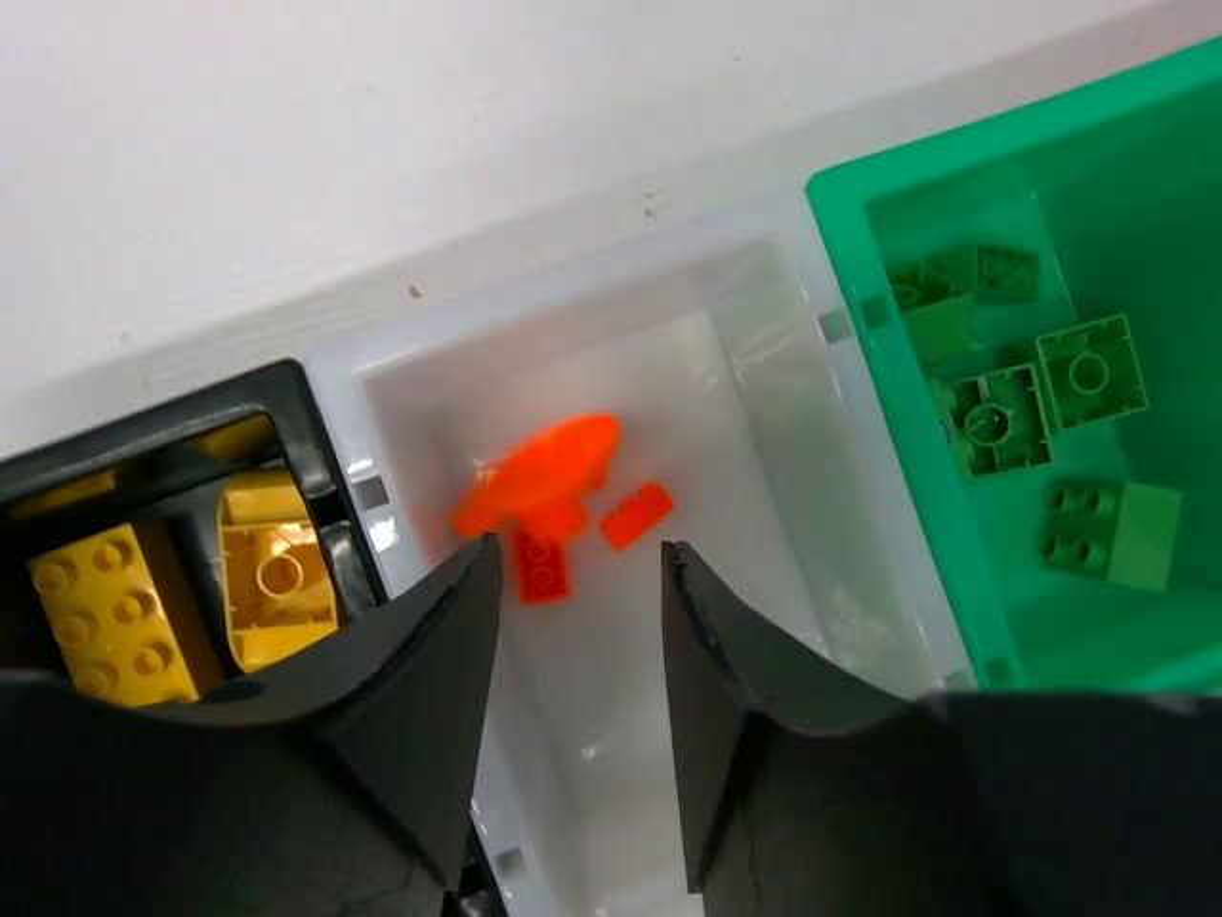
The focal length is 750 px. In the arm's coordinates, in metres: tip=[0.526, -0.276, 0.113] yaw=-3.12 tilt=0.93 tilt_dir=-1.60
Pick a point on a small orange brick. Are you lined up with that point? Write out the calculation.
Small orange brick: at (652, 505)
Where the gripper would land if lowered straight down: (573, 532)
Gap right in the picture ≈ 0.025 m
Gap up in the picture ≈ 0.008 m
Picture right, in the arm's axes = (cos(yaw), sin(yaw)) = (cos(-3.12), sin(-3.12)) = (-1.000, -0.022)
Picture up, in the arm's axes = (-sin(yaw), cos(yaw)) = (0.022, -1.000)
Move = gap right × picture right + gap up × picture up = 0.025 × (-1.000, -0.022) + 0.008 × (0.022, -1.000) = (-0.025, -0.009) m
New position = tip + move = (0.526, -0.276) + (-0.025, -0.009) = (0.501, -0.285) m
Distance to move = √((-0.025)² + (-0.009)²) = 0.027 m
Lined up (within 0.02 m)? 0.027 ≥ 0.02, so no
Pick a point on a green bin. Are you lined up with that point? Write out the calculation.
Green bin: at (1089, 190)
Where the gripper would land if lowered straight down: (573, 532)
Gap right in the picture ≈ 0.160 m
Gap up in the picture ≈ 0.109 m
Picture right, in the arm's axes = (cos(yaw), sin(yaw)) = (cos(-3.12), sin(-3.12)) = (-1.000, -0.022)
Picture up, in the arm's axes = (-sin(yaw), cos(yaw)) = (0.022, -1.000)
Move = gap right × picture right + gap up × picture up = 0.160 × (-1.000, -0.022) + 0.109 × (0.022, -1.000) = (-0.158, -0.113) m
New position = tip + move = (0.526, -0.276) + (-0.158, -0.113) = (0.368, -0.389) m
Distance to move = √((-0.158)² + (-0.113)²) = 0.194 m
Lined up (within 0.02 m)? 0.194 ≥ 0.02, so no
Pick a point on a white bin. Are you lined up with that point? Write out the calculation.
White bin: at (701, 329)
Where the gripper would land if lowered straight down: (573, 532)
Gap right in the picture ≈ 0.041 m
Gap up in the picture ≈ 0.066 m
Picture right, in the arm's axes = (cos(yaw), sin(yaw)) = (cos(-3.12), sin(-3.12)) = (-1.000, -0.022)
Picture up, in the arm's axes = (-sin(yaw), cos(yaw)) = (0.022, -1.000)
Move = gap right × picture right + gap up × picture up = 0.041 × (-1.000, -0.022) + 0.066 × (0.022, -1.000) = (-0.040, -0.067) m
New position = tip + move = (0.526, -0.276) + (-0.040, -0.067) = (0.486, -0.343) m
Distance to move = √((-0.040)² + (-0.067)²) = 0.078 m
Lined up (within 0.02 m)? 0.078 ≥ 0.02, so no
